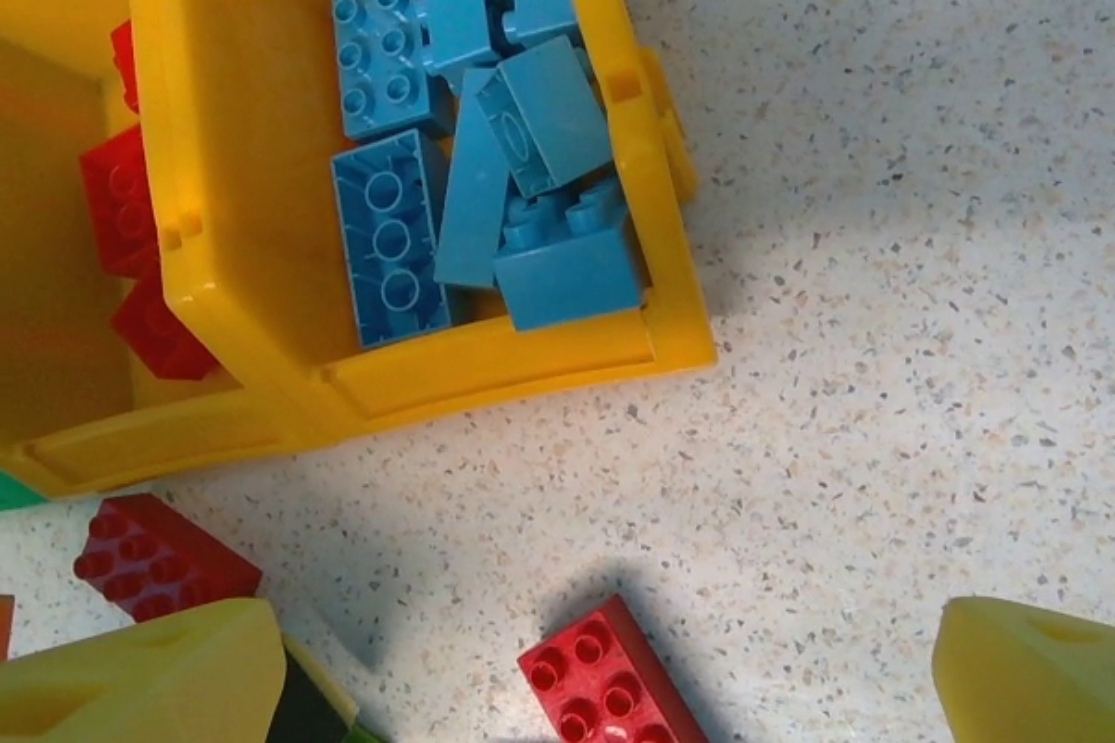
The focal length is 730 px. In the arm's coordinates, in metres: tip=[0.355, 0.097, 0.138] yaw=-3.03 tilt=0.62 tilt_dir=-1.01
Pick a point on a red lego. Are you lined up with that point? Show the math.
Red lego: at (621, 701)
Spot straight below the gripper: (733, 520)
Error right in the image ≈ -0.030 m
Error up in the image ≈ -0.048 m
Image right, in the arm's axes = (cos(yaw), sin(yaw)) = (cos(-3.03), sin(-3.03)) = (-0.994, -0.111)
Image up, in the arm's axes = (-sin(yaw), cos(yaw)) = (0.111, -0.994)
Move = error right × image right + error up × image up = -0.030 × (-0.994, -0.111) + (-0.048) × (0.111, -0.994) = (0.024, 0.051) m
New position = tip + move = (0.355, 0.097) + (0.024, 0.051) = (0.379, 0.148) m
Length of the move = √(0.024² + 0.051²) = 0.056 m
Lined up (within 0.02 m)? 0.056 ≥ 0.02, so no
